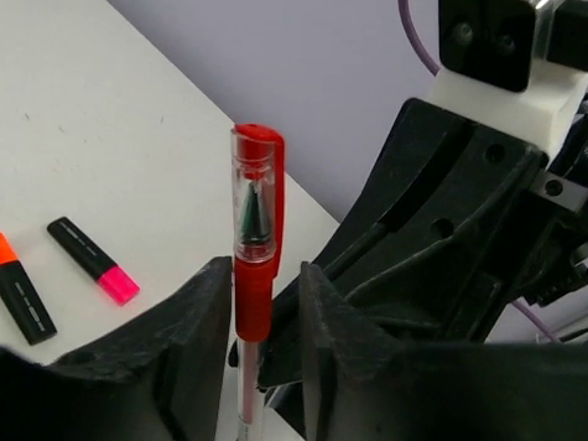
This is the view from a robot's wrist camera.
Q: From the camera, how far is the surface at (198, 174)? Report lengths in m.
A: 0.640 metres.
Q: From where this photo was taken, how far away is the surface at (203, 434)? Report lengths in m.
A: 0.100 metres.
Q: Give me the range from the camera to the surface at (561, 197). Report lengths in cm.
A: 17.7 centimetres.
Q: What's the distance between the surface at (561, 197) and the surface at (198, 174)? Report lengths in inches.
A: 20.3 inches.
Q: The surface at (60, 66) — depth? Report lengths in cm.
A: 61.1 centimetres.
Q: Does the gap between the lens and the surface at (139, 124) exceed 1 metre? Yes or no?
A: No.
